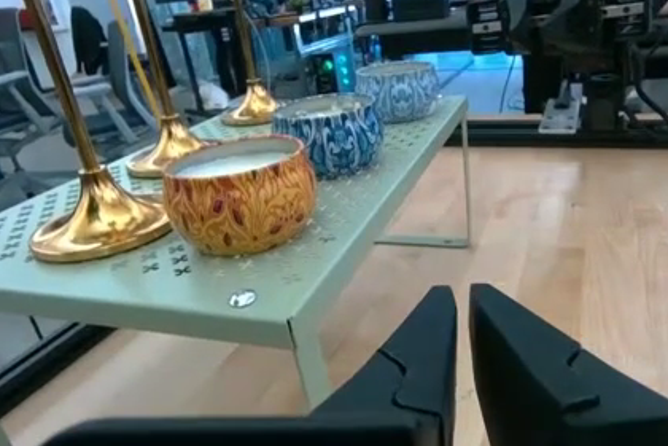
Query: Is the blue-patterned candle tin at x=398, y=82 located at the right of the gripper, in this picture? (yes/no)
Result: no
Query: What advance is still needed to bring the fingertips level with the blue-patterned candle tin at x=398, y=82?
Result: Something like 0.269 meters.
